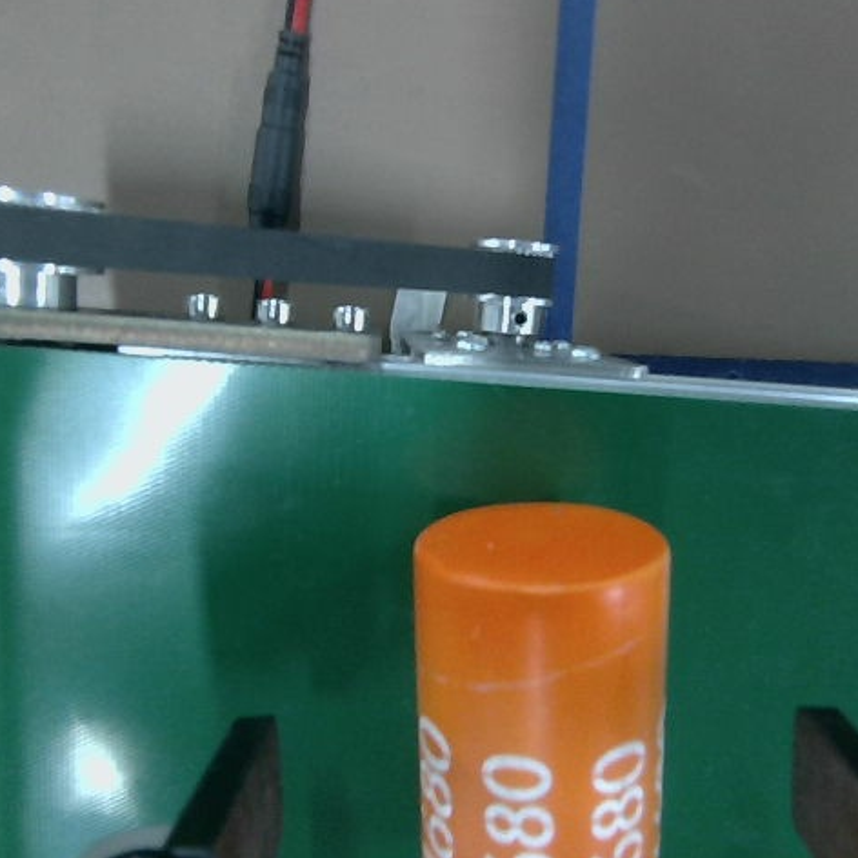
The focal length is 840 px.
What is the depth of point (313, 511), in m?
0.167
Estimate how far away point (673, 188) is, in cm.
23.7
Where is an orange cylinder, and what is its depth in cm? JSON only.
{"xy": [540, 598], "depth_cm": 13.0}
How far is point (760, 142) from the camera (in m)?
0.238
